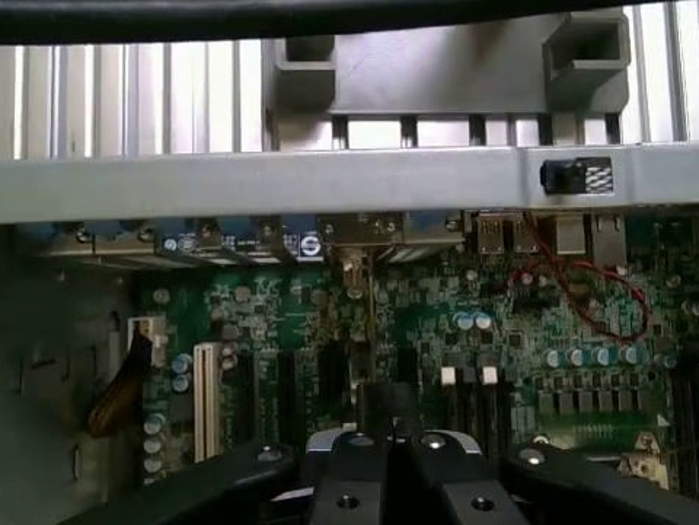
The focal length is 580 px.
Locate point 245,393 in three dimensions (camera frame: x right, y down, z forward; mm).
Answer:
(-53, 66, 290)

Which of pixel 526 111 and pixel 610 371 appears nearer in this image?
pixel 610 371

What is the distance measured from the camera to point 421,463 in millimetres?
109

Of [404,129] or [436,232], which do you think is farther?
[404,129]

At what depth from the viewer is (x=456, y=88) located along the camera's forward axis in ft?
1.07

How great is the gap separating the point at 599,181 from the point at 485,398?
0.544 ft

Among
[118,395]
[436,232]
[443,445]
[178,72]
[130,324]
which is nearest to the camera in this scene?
[443,445]

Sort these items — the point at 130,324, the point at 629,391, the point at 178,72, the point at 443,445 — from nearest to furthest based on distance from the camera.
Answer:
1. the point at 443,445
2. the point at 130,324
3. the point at 629,391
4. the point at 178,72

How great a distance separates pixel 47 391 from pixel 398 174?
0.517 feet

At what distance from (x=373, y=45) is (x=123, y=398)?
8.94 inches

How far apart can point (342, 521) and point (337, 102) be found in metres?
0.27

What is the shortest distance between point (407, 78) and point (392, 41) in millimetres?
23

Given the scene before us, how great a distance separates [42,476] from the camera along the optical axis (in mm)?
207

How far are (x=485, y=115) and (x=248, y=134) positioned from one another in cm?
13.6

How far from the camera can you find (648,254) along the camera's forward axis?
307mm

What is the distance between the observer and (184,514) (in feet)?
0.29

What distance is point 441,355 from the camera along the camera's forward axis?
0.30 metres

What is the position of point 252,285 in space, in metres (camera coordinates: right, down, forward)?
(-0.051, 0.012, 0.299)

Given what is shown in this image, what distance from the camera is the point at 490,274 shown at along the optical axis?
0.30 metres

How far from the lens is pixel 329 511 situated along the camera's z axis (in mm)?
88

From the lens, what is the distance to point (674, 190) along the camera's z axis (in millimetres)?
153

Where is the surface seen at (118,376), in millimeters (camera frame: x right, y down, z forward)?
(-93, 46, 229)

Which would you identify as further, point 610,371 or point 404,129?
point 404,129
